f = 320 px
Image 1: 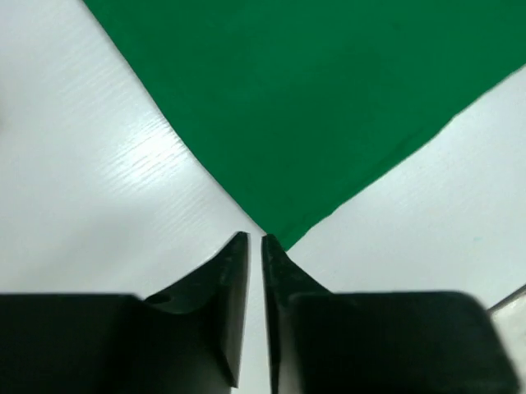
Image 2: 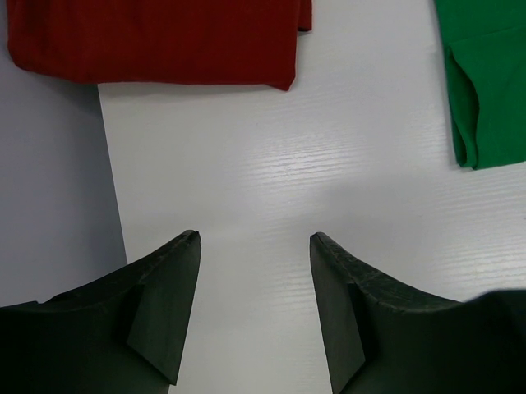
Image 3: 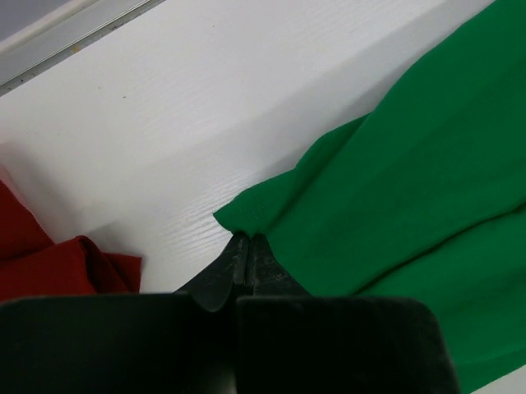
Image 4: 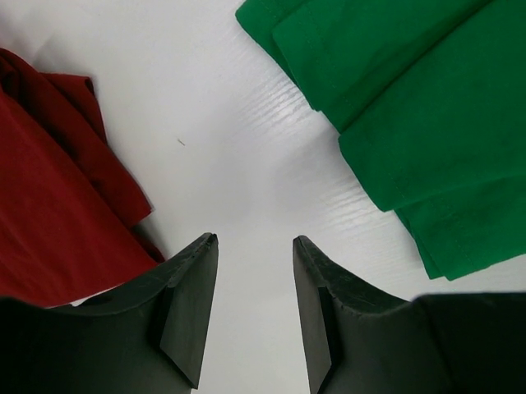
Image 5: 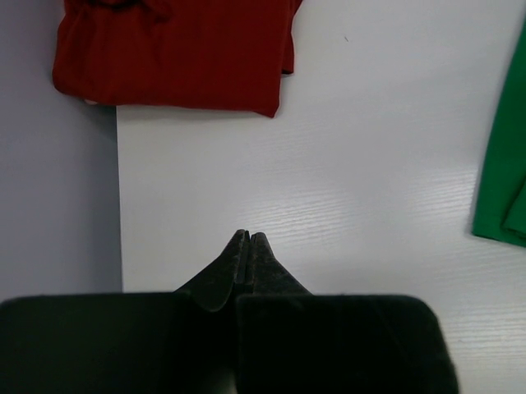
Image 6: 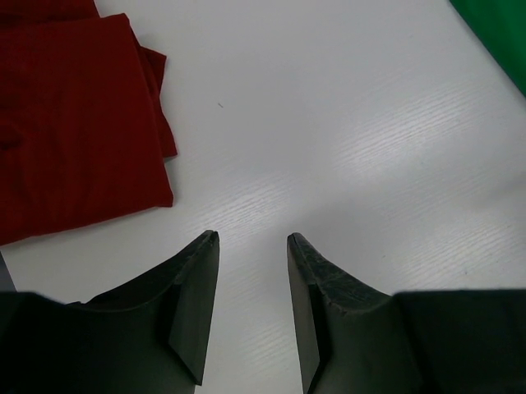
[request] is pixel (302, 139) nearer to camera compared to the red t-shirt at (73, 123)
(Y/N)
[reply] N.
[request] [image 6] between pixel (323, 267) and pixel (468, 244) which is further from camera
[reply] Pixel (468, 244).
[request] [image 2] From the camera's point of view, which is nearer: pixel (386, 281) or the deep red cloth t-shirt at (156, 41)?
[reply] Pixel (386, 281).
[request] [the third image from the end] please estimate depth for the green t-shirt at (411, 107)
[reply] About 15.4 centimeters.
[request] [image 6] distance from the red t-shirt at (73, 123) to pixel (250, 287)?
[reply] About 22.4 centimeters.
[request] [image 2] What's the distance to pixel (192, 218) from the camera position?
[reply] About 31.3 centimeters.
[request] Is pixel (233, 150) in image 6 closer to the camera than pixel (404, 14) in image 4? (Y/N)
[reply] N.
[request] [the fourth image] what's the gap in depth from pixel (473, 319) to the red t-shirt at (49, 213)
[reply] About 19.5 centimeters.
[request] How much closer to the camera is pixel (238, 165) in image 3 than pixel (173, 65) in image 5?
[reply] 6.3 centimeters.
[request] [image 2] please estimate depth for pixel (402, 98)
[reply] About 26.7 centimeters.
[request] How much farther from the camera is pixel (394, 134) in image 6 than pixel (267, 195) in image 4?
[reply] 11.1 centimeters.
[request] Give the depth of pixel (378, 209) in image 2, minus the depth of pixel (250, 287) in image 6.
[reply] -4.9 centimeters.
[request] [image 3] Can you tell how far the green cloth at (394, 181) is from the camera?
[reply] About 22.8 centimeters.
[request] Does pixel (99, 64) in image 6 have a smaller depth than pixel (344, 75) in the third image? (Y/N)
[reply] N.
